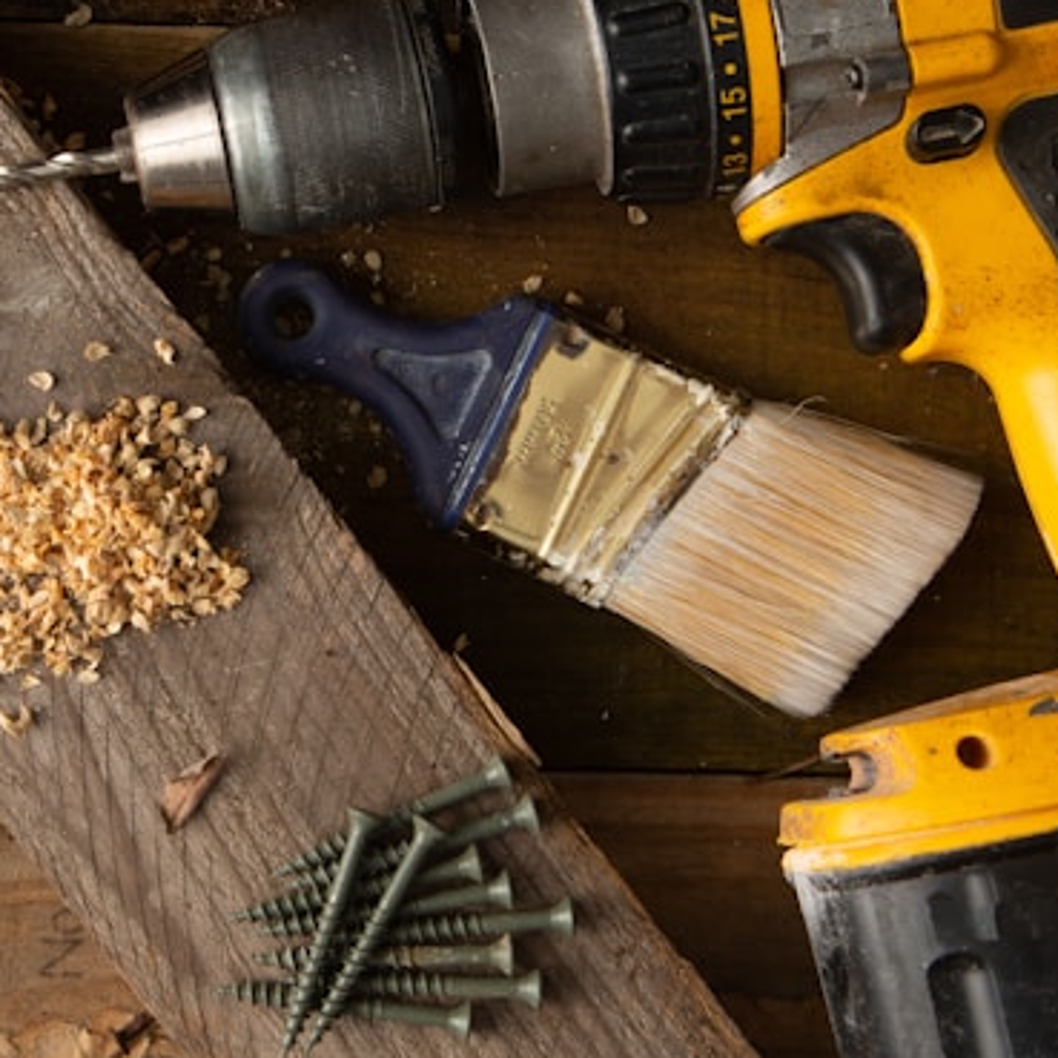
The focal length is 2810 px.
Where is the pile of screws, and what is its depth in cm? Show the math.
Position in the image: (402, 918)
Opposite edges: (248, 1002), (537, 827)
Size in the image = √((537 - 248)² + (1002 - 827)²) = 338 px
Physical size ≈ 6.9 cm
Depth = focal length · physical size / size in the image = 2810 · 6.9 / 338 = 57.4 cm
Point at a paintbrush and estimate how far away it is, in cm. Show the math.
Position in the image: (635, 480)
Opposite edges: (239, 308), (910, 600)
Size in the image = √((910 - 239)² + (600 - 308)²) = 732 px
Physical size ≈ 15.8 cm
Depth = focal length · physical size / size in the image = 2810 · 15.8 / 732 = 60.7 cm
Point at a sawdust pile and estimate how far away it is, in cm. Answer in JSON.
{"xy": [55, 540], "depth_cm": 57.0}
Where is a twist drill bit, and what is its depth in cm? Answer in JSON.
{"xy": [18, 176], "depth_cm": 57.4}
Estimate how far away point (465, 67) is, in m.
0.577
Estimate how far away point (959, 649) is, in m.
0.628
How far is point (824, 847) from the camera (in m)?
0.562
